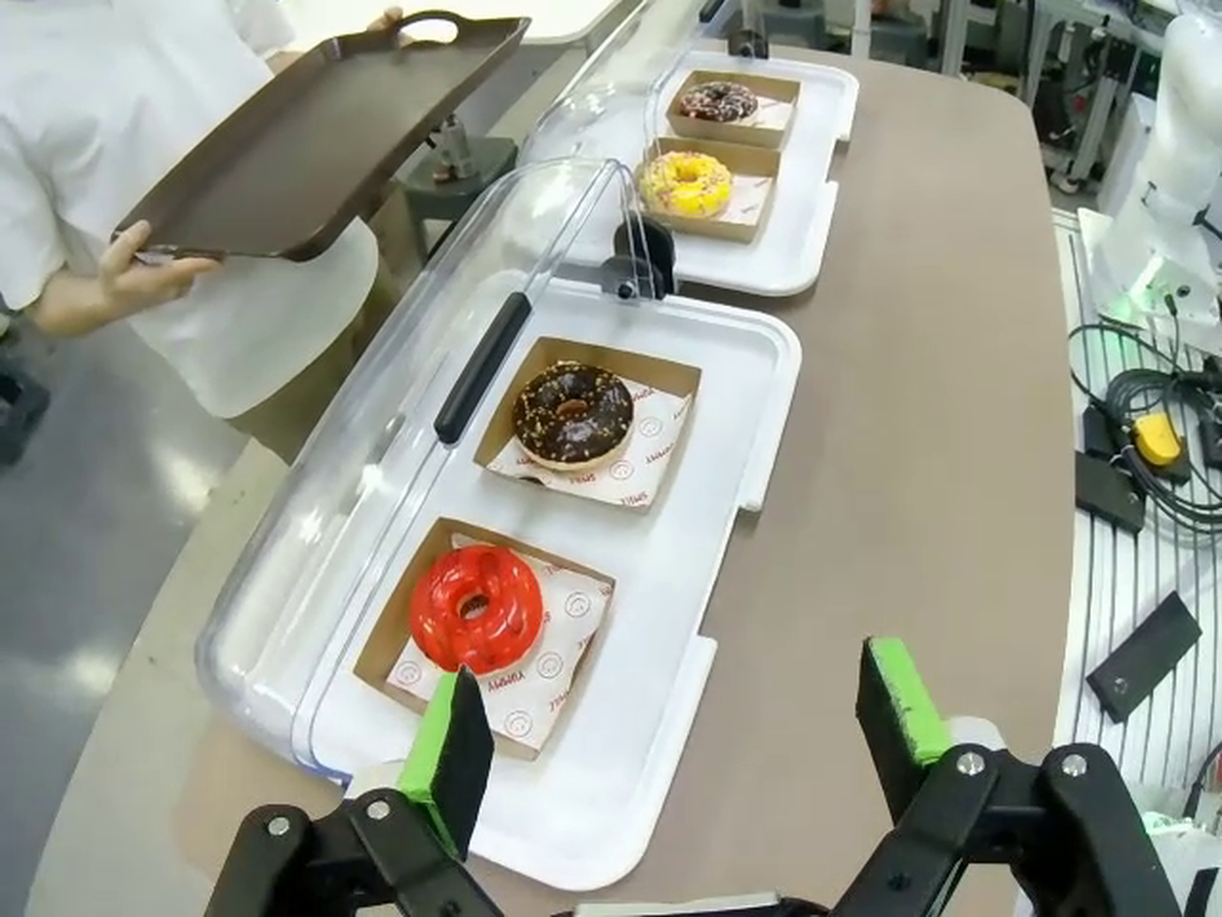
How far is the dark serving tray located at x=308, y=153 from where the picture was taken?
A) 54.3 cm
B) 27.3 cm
A) 54.3 cm

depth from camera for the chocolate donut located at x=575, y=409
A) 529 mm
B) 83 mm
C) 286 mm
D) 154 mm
A) 529 mm

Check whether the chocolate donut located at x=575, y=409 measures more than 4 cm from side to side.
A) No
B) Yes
B) Yes

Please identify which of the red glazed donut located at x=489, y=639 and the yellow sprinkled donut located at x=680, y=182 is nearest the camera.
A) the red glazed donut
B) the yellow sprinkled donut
A) the red glazed donut

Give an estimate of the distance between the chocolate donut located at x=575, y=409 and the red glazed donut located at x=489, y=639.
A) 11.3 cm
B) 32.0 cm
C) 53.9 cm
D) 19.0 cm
D) 19.0 cm

